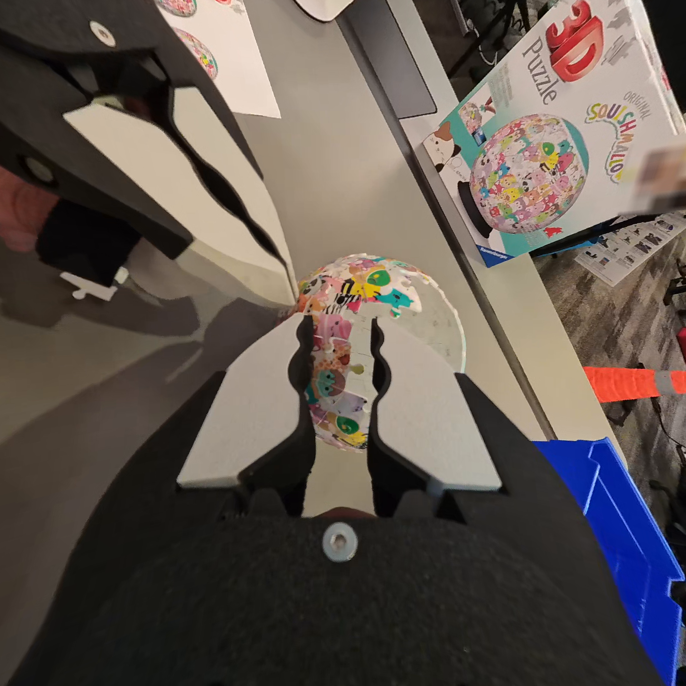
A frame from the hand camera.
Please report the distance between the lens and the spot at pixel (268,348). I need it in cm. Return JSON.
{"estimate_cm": 10.3}
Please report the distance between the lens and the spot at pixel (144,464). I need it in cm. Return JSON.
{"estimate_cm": 6.5}
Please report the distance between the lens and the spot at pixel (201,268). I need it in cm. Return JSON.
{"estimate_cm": 10.8}
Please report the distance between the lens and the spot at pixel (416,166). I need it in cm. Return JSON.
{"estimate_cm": 36.7}
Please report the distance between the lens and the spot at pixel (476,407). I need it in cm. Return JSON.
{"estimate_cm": 8.1}
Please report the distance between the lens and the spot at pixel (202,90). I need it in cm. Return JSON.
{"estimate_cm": 11.8}
